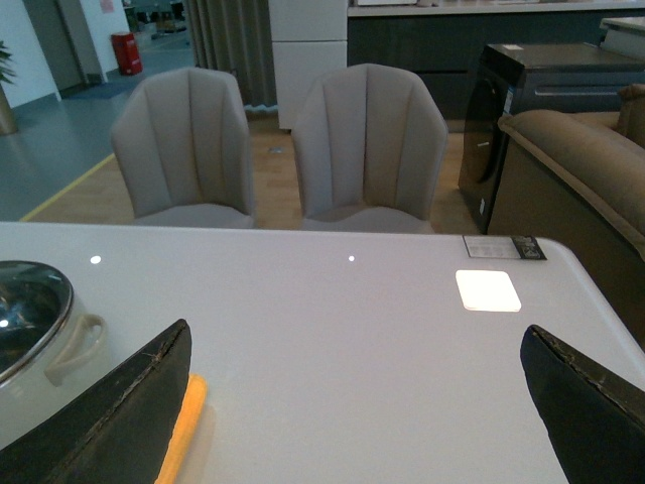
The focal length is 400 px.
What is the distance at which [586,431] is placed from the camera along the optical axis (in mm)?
79

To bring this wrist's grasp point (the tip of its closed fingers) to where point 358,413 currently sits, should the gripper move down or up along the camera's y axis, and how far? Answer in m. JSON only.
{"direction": "down", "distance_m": 0.174}

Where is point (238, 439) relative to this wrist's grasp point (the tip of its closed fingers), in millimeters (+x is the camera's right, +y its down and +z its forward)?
(-100, 189, 339)

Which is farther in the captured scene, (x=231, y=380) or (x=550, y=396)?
(x=231, y=380)

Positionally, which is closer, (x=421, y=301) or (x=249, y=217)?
(x=421, y=301)

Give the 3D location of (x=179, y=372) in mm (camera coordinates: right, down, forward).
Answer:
(-33, 29, 92)

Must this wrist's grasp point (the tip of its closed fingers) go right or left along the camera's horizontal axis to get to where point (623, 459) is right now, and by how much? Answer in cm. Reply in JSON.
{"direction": "right", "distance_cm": 4.6}

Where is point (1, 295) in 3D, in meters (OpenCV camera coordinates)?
(-0.380, 0.058, 0.471)

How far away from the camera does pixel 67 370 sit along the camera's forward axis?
374 millimetres

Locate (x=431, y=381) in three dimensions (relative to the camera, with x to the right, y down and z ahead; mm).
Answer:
(139, 171, 508)

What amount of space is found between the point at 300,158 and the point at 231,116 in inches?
9.54

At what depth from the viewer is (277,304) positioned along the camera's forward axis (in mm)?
639

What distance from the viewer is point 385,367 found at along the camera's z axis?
0.53m

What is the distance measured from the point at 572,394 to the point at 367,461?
39.4 cm

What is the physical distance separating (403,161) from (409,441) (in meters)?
0.91

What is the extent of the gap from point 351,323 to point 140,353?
1.743ft

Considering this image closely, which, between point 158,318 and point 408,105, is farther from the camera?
point 408,105

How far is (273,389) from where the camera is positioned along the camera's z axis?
496 mm

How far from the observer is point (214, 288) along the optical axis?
67.3 centimetres

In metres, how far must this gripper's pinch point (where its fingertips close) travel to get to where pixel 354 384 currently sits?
0.43

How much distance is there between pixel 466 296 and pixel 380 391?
0.24 m

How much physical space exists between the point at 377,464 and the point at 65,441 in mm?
420

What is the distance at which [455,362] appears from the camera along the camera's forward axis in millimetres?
536

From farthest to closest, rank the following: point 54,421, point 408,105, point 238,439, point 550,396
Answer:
1. point 408,105
2. point 238,439
3. point 550,396
4. point 54,421

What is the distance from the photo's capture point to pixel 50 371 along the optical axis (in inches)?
14.48

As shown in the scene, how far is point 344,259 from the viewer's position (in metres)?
0.74

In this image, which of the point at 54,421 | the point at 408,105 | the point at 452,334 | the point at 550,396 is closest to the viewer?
the point at 54,421
